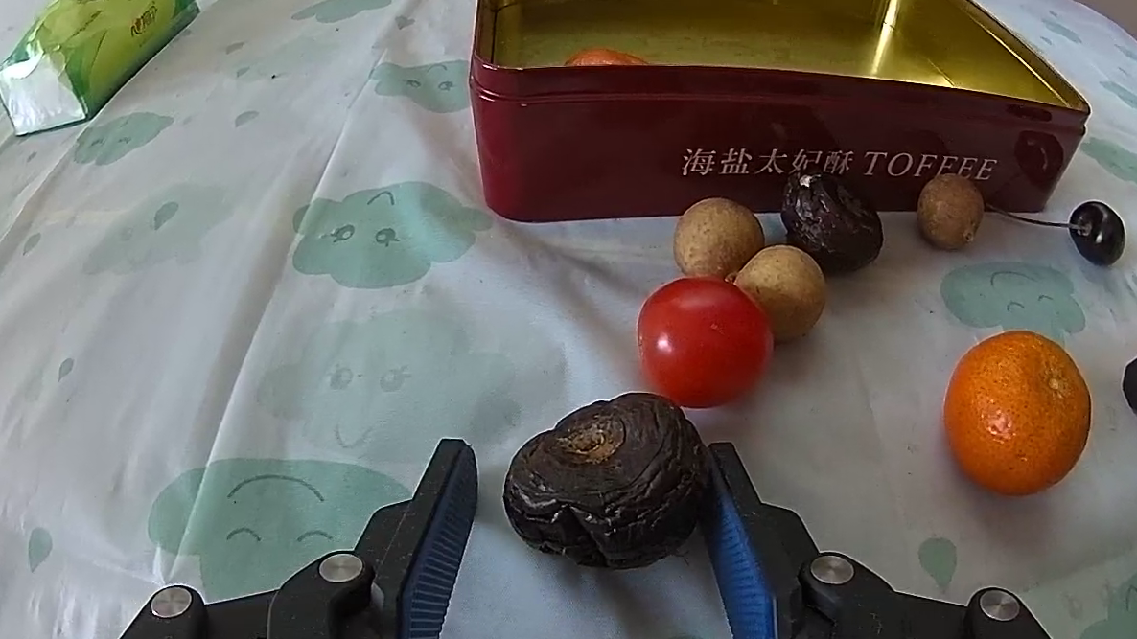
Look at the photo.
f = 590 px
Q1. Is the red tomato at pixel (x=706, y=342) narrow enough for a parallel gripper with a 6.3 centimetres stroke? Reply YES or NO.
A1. YES

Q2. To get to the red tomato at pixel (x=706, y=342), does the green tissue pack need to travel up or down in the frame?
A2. down

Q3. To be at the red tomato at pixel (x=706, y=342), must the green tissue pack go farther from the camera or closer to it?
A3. closer

